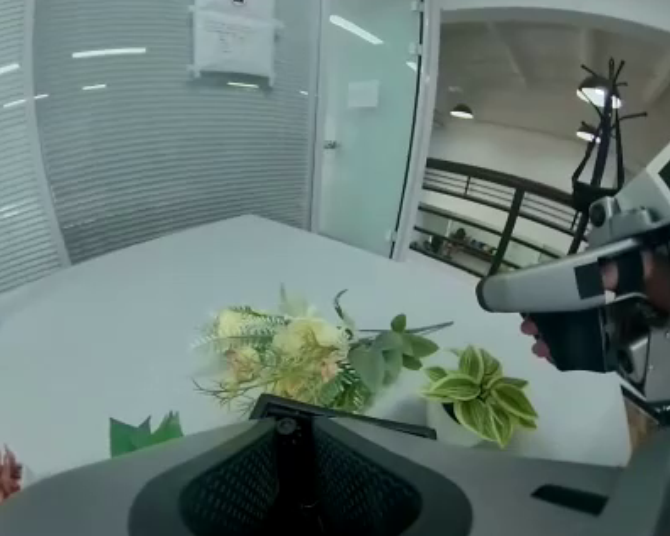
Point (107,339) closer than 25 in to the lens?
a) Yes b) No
a)
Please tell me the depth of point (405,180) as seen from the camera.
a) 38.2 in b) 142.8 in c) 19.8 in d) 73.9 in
d)
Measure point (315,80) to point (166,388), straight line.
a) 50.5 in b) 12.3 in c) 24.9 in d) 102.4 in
a)
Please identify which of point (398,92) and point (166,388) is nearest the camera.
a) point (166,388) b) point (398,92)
a)
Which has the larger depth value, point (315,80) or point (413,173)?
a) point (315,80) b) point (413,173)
b)
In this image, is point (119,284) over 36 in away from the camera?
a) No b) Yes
a)
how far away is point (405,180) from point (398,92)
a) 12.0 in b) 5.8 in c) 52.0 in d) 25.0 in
d)
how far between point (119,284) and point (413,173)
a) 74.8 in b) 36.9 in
a)
